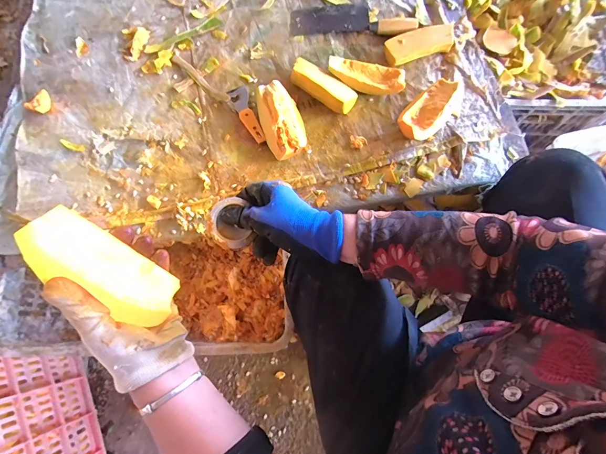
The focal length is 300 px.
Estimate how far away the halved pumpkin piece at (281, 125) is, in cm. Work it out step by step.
Opposite edges: (261, 85), (288, 158)
True size ≈ 15.1 cm
Apparent size = √((288 - 261)² + (158 - 85)²) = 78 px
Distance from the camera = focal length × true size / apparent size = 300 × 15.1 / 78 = 58.1 cm
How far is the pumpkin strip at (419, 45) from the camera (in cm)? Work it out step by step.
Opposite edges: (384, 53), (453, 34)
True size ≈ 15.0 cm
Apparent size = √((453 - 384)² + (53 - 34)²) = 72 px
Distance from the camera = focal length × true size / apparent size = 300 × 15.0 / 72 = 62.5 cm
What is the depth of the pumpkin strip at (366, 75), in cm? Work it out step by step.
Opposite edges: (328, 70), (405, 85)
True size ≈ 16.0 cm
Apparent size = √((405 - 328)² + (85 - 70)²) = 78 px
Distance from the camera = focal length × true size / apparent size = 300 × 16.0 / 78 = 61.5 cm
